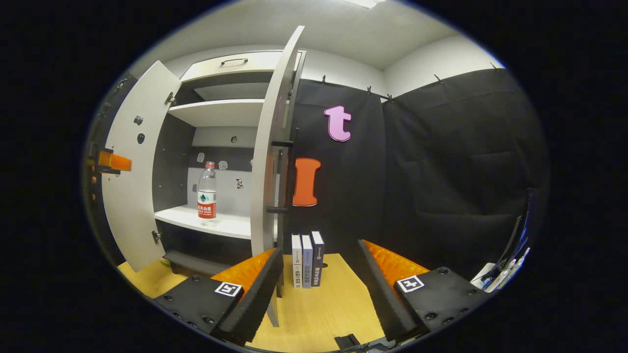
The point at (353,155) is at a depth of 99.8cm.
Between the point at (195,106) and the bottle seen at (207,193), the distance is 35.8cm.
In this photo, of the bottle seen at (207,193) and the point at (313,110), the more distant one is the point at (313,110).
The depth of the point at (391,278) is 7.4cm.
